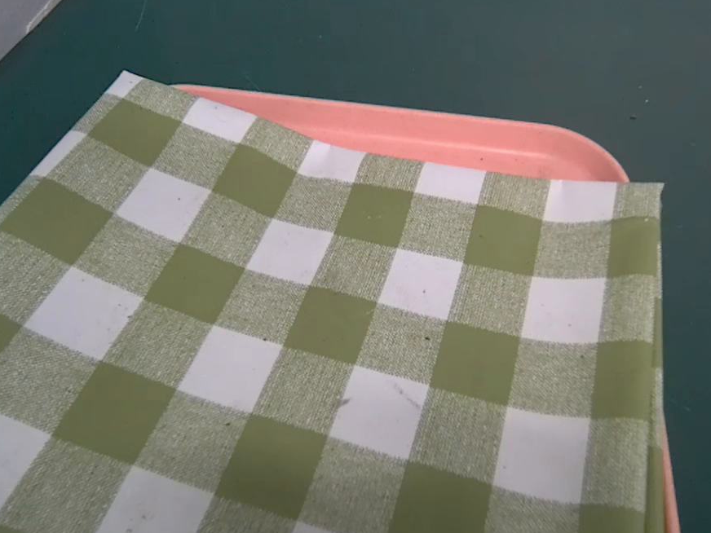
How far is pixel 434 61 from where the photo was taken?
27.8cm

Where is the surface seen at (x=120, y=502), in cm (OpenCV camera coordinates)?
(-6.1, 5.9, 14.7)

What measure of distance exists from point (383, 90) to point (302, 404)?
0.522 ft

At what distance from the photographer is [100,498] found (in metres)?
0.148

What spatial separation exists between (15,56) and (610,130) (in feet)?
0.973

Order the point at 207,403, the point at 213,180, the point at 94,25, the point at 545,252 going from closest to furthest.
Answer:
the point at 207,403, the point at 545,252, the point at 213,180, the point at 94,25

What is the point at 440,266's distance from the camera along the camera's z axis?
18.8 centimetres

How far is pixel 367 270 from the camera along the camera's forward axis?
0.625ft

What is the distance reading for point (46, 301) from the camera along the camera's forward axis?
0.590ft

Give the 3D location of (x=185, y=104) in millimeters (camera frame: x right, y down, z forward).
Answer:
(-70, -63, 242)

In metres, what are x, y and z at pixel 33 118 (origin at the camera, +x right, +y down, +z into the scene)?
(-0.146, -0.062, 0.271)

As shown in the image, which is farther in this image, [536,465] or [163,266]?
[163,266]

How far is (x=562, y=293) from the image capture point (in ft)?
0.570

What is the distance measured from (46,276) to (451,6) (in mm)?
239

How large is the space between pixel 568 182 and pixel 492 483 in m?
0.114

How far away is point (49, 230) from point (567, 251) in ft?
0.579

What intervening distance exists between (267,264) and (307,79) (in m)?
0.115

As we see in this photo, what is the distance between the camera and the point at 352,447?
151 mm

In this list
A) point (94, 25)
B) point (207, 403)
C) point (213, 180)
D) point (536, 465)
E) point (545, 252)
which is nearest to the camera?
point (536, 465)

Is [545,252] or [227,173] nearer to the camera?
[545,252]

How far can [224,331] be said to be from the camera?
7.00 inches

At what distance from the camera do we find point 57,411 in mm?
162
